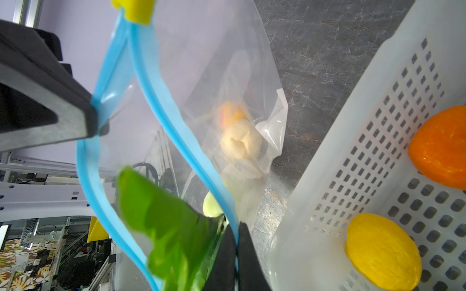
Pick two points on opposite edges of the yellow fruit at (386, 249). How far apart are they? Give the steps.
Physical span ≈ 4.8 cm
Edge pixels: (364, 275), (403, 230)
Apparent span = √((403 - 364)² + (275 - 230)²) = 60 px
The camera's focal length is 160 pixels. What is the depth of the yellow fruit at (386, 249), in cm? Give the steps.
Distance = focal length × physical span / apparent span = 160 × 4.8 / 60 = 12.8 cm
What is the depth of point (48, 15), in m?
0.38
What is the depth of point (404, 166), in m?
0.17
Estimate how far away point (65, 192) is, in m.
0.33
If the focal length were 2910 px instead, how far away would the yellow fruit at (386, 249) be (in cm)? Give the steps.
Distance = focal length × physical span / apparent span = 2910 × 4.8 / 60 = 232.8 cm
